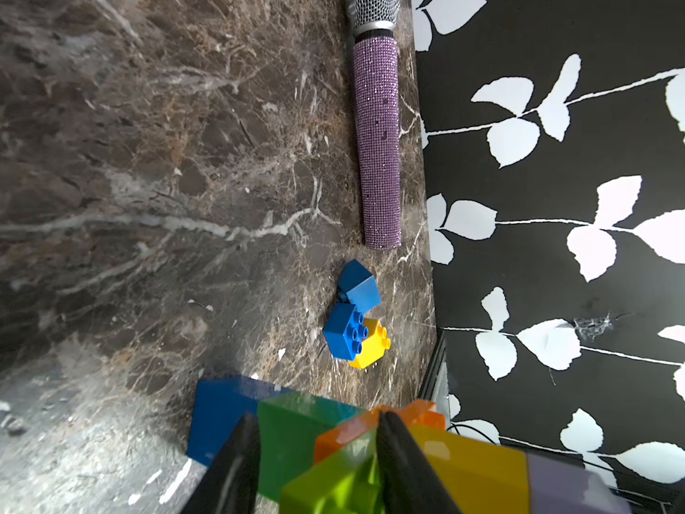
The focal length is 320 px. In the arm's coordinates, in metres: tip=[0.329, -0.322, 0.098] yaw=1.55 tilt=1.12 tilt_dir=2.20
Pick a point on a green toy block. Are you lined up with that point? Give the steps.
Green toy block: pixel (333, 505)
Going straight down, the gripper lands at: (152, 382)
Offset right in the image ≈ -0.017 m (as if seen from straight overhead; perspective puts the point's pixel right of the landing spot)
Offset up in the image ≈ -0.007 m
Image right, in the arm's axes = (cos(yaw), sin(yaw)) = (cos(1.55), sin(1.55)) = (0.021, 1.000)
Image up, in the arm's axes = (-sin(yaw), cos(yaw)) = (-1.000, 0.021)
Move = offset right × image right + offset up × image up = -0.017 × (0.021, 1.000) + (-0.007) × (-1.000, 0.021) = (0.007, -0.017) m
Goal = tip + move = (0.329, -0.322) + (0.007, -0.017) = (0.336, -0.339) m
Distance to move = √(0.007² + (-0.017)²) = 0.018 m
Lined up (within 0.02 m)? 0.018 < 0.02, so yes
